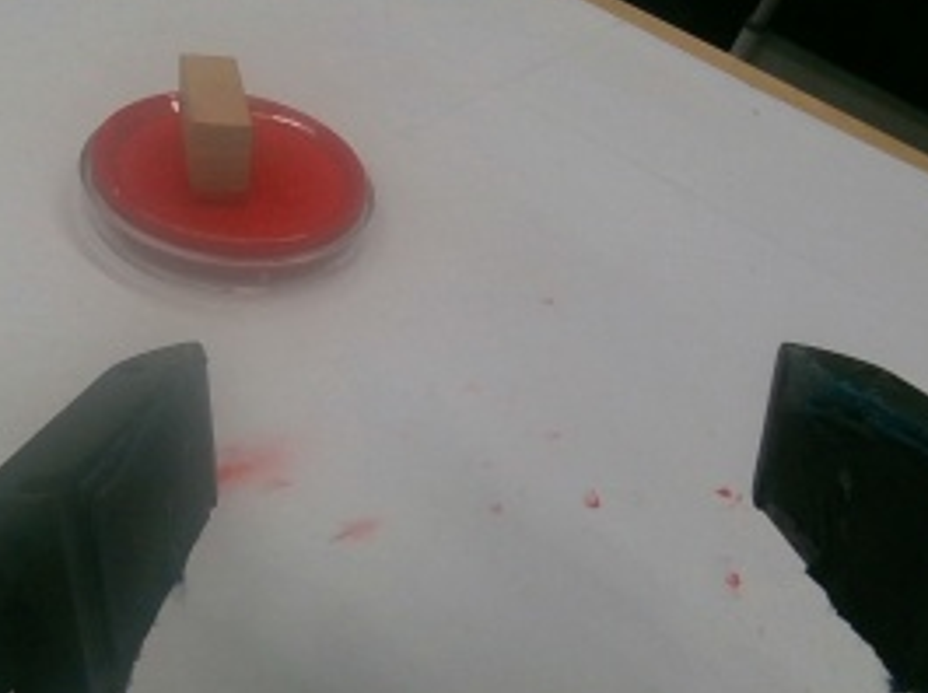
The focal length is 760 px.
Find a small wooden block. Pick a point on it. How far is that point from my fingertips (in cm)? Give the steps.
Where the fingertips would meet: at (486, 411), depth ≈ 11.2 cm
Small wooden block: at (215, 117), depth ≈ 18.5 cm
Ahead = object depth - fingertip depth = 18.5 - 11.2 = 7.3 cm
Right of the fingertips ≈ -6.0 cm
Down from the fingertips ≈ -6.7 cm
Distance = √(ahead² + right² + down²) = √(7.3² + (-6.0)² + (-6.7)²) = 11.6 cm
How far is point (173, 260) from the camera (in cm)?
19.2
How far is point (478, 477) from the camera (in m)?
0.179
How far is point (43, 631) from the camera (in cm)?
6.4
